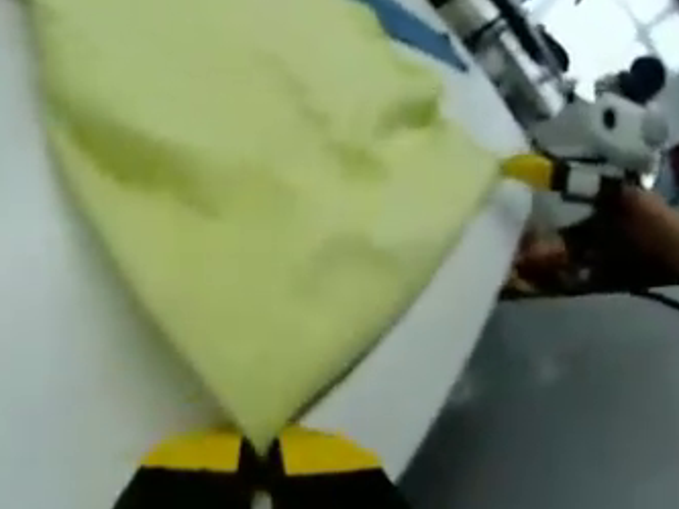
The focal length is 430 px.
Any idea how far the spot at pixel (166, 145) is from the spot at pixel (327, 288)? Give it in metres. Best guess: 0.076 m.
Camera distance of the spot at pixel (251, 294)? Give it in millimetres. The depth is 132 mm.
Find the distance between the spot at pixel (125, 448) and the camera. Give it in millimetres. Depth: 100 mm.
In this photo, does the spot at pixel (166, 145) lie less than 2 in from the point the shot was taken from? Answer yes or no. no
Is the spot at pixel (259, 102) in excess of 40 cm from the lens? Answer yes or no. no
